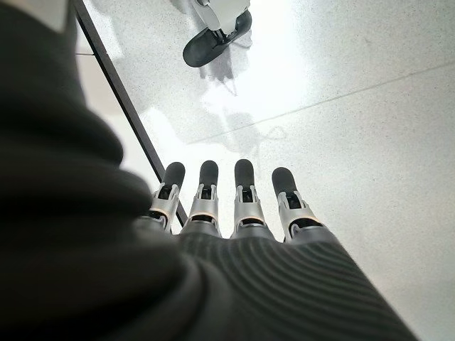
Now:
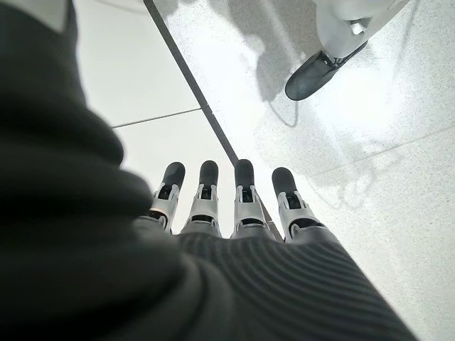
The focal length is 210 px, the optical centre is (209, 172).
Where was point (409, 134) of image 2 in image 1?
[272, 112]
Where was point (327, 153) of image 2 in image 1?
[215, 121]
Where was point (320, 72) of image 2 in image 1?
[211, 45]
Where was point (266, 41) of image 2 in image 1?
[168, 0]
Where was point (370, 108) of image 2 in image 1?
[248, 86]
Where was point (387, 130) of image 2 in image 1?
[258, 107]
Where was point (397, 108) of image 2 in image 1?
[266, 89]
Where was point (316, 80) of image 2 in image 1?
[208, 51]
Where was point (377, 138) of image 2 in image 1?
[251, 112]
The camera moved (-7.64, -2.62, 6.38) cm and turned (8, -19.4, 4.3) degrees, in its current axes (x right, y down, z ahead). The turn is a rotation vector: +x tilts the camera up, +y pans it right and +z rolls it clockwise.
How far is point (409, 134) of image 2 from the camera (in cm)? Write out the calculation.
Match in image 1: (272, 112)
Lens distortion: small
With the camera's turn undone = (272, 112) rotated by (-8, 19.4, -4.3) degrees = (353, 127)
Parallax in x = 353 - 409 = -56 px
Pixels from centre = 353 - 209 = 144 px
Depth = (focal length * move right - pixels from centre * move ahead) / parallax = (210 * (-7.64) - 144 * 6.38) / (-56) = (-1604.4 - 918.72) / (-56) = -2523.12 / (-56) = 45.1 cm
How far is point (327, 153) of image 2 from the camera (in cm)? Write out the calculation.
Match in image 1: (215, 121)
Lens distortion: small
With the camera's turn undone = (215, 121) rotated by (-8, 19.4, -4.3) degrees = (286, 146)
Parallax in x = 286 - 327 = -41 px
Pixels from centre = 286 - 209 = 77 px
Depth = (focal length * move right - pixels from centre * move ahead) / parallax = (210 * (-7.64) - 77 * 6.38) / (-41) = (-1604.4 - 491.26) / (-41) = -2095.66 / (-41) = 51.1 cm
